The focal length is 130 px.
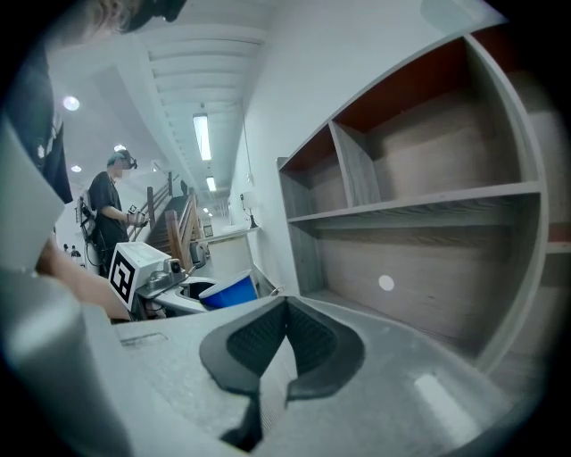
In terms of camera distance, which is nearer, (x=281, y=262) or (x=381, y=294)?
(x=381, y=294)

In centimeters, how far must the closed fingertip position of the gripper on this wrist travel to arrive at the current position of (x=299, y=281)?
49.0

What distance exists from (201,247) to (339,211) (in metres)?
3.833

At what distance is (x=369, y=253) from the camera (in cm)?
36.8

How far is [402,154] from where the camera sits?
0.234m

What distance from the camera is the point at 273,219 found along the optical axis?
1.101 metres

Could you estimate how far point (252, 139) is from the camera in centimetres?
128.8

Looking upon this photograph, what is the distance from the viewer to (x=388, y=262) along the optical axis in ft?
1.036

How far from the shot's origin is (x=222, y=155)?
2.744 metres

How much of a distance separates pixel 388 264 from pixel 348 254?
0.478 ft

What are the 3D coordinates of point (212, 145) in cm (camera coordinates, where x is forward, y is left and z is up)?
(228.6, 151.9, 169.1)

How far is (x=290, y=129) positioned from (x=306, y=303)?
0.808 m

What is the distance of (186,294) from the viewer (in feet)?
0.521

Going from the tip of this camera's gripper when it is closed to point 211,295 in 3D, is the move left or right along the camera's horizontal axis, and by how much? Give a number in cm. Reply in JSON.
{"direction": "left", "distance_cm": 7.5}

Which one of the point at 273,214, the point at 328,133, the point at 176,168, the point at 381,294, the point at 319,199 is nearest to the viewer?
the point at 328,133

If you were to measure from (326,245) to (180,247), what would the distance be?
2.325 m

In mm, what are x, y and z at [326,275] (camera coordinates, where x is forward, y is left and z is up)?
(569, -176, -211)

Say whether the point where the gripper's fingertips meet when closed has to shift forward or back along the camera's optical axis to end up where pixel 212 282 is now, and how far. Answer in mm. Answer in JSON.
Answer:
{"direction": "forward", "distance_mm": 95}

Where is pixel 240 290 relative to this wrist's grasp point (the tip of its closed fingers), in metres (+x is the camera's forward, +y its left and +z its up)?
(0.043, 0.050, -0.023)

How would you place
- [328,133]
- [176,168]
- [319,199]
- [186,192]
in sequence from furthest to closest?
[186,192]
[176,168]
[319,199]
[328,133]

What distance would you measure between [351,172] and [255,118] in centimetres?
134.7

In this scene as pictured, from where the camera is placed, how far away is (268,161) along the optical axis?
997 mm

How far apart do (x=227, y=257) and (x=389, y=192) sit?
1.001 m

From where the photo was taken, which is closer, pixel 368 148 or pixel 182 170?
pixel 368 148

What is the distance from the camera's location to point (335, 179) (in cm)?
44.0

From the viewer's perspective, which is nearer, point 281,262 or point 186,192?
point 281,262

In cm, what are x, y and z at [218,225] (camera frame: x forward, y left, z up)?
(358.8, 197.1, 7.5)
